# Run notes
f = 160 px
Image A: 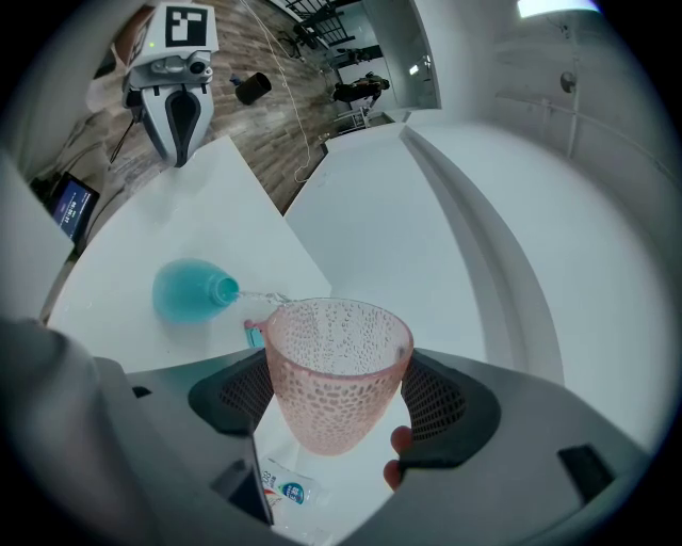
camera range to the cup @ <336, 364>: 0.100 m
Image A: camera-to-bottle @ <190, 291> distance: 0.116 m
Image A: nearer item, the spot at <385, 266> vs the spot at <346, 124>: the spot at <385, 266>
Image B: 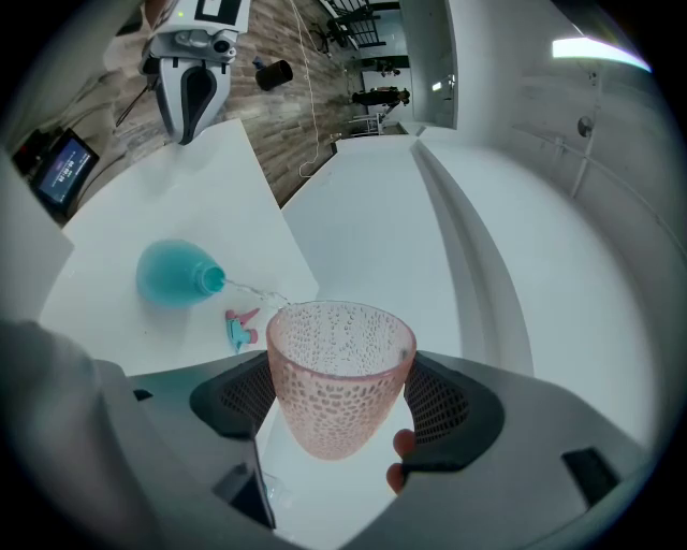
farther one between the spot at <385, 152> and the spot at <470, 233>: the spot at <385, 152>
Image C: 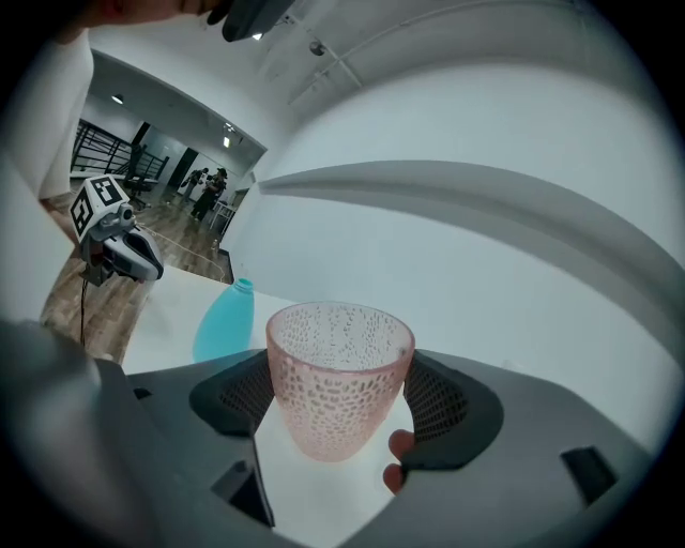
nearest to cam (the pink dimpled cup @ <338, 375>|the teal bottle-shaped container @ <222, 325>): the pink dimpled cup
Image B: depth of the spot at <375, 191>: 1.299 m
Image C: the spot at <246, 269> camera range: 1.755 m
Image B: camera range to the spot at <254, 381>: 0.058 m
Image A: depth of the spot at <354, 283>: 0.737 m
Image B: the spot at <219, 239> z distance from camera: 0.248 m
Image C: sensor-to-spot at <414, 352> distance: 0.076 m
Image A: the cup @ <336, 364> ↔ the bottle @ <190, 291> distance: 0.141 m
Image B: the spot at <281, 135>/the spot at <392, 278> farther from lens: the spot at <281, 135>
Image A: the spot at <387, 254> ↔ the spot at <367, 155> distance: 1.837 m
